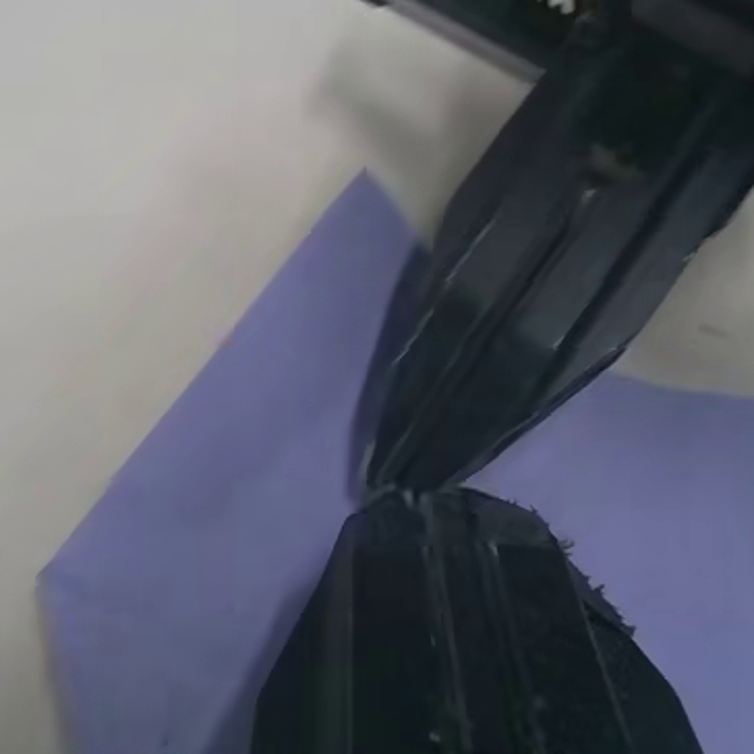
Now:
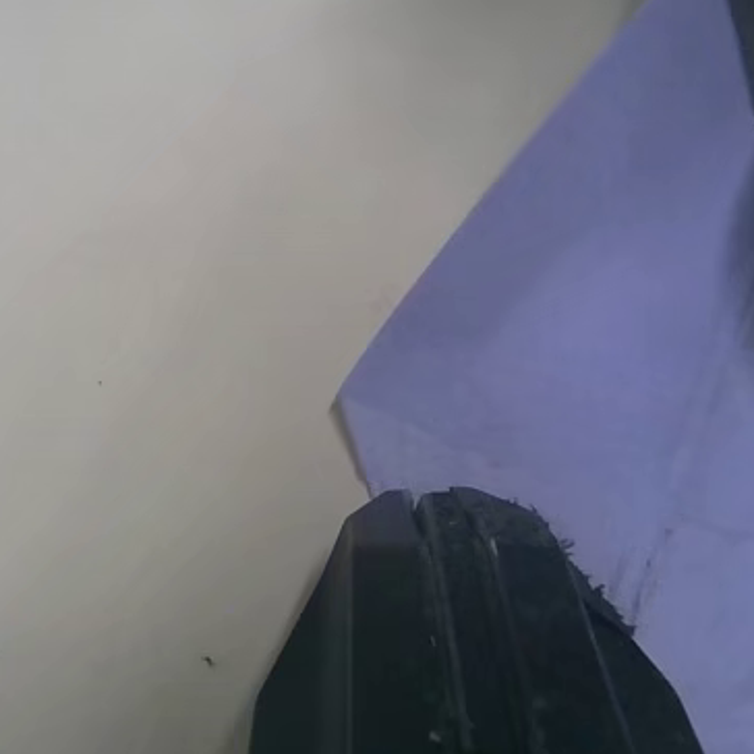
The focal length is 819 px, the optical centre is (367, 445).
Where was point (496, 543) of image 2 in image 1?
on the gripper
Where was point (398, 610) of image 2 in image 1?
on the gripper
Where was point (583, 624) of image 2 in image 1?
on the gripper
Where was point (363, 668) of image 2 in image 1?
on the gripper
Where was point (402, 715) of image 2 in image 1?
on the gripper
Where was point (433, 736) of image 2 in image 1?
on the gripper
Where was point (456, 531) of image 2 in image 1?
on the gripper
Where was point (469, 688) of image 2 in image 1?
on the gripper
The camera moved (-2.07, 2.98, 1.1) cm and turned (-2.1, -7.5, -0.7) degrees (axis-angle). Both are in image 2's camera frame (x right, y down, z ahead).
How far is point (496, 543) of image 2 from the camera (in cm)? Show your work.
Match in image 1: it moves with the camera, so can't triangulate
Depth ≈ 7.0 cm
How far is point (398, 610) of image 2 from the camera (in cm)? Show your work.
Match in image 1: it moves with the camera, so can't triangulate
Depth ≈ 6.5 cm
